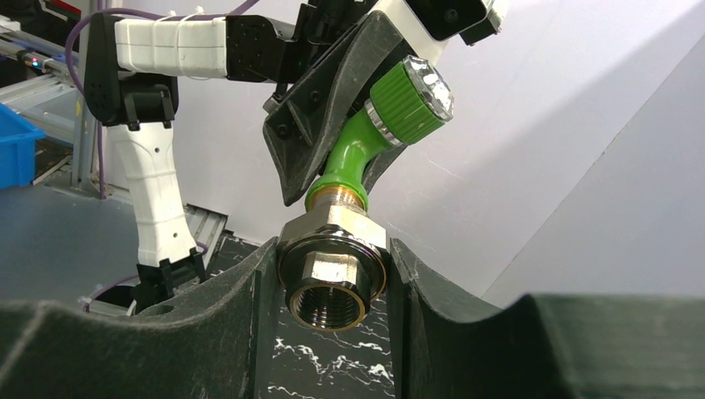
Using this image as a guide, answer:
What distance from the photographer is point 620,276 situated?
0.699 metres

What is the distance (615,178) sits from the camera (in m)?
0.769

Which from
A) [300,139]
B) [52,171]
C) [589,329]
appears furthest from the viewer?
[52,171]

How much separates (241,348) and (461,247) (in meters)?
0.913

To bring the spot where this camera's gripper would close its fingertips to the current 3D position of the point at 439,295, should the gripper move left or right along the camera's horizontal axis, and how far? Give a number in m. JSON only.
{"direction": "right", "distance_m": 0.028}

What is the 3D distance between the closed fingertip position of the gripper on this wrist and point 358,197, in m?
0.023

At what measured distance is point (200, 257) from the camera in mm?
536

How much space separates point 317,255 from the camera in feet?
0.388

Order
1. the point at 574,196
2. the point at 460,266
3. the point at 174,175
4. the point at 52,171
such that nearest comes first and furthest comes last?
the point at 174,175 → the point at 52,171 → the point at 574,196 → the point at 460,266

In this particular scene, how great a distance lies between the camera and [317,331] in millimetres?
706

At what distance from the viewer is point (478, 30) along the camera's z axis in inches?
8.91

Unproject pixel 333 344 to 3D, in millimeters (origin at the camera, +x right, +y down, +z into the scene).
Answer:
(-37, 273, 695)

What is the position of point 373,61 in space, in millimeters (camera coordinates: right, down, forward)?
(12, -81, 206)

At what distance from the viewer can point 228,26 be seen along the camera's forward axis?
0.331 m

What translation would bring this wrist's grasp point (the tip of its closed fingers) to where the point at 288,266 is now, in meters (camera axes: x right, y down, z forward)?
(-0.014, 0.004, -0.025)

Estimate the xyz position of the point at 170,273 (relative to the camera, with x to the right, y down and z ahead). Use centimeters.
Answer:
(-25.2, 9.6, 49.5)

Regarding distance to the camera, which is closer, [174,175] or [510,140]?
[174,175]

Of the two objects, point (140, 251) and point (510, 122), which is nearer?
point (140, 251)

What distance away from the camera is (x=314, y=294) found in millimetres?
125

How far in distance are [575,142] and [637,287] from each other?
323 mm

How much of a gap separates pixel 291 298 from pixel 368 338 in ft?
2.230

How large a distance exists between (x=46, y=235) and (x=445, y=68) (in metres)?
0.790

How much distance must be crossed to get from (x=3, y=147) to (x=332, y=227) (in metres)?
0.773

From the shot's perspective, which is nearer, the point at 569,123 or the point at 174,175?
the point at 174,175

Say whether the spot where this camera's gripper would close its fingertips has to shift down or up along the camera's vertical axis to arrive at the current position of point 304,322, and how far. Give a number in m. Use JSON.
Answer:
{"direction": "down", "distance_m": 0.023}

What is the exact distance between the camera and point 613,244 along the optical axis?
0.730 meters

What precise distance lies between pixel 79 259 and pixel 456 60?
30.48 inches
